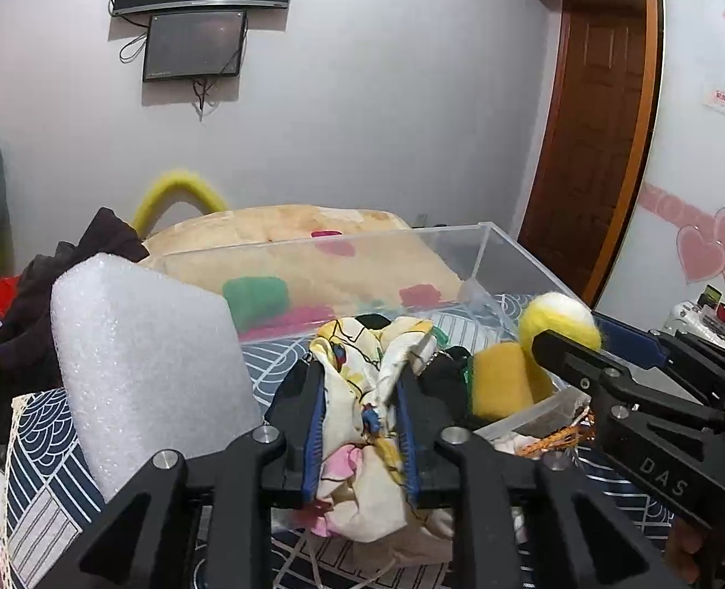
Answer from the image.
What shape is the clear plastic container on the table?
It is a rectangular box.

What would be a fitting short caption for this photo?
Gripper holding a patterned cloth

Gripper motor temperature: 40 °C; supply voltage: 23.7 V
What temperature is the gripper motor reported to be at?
40 °C

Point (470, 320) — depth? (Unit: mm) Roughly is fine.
278

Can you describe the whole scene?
A black gripper is holding a crumpled, patterned cloth over a table with a navy and white tablecloth. A clear plastic box, a white foam block and some dark fabric are on the table, and another gripper on the right is by a yellow and white fuzzy ball. Behind them are a pale wall with a mounted screen and a brown wooden door.

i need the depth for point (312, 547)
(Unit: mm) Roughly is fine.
131

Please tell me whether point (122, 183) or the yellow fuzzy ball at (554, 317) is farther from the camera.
point (122, 183)

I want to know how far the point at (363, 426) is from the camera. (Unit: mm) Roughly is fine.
97

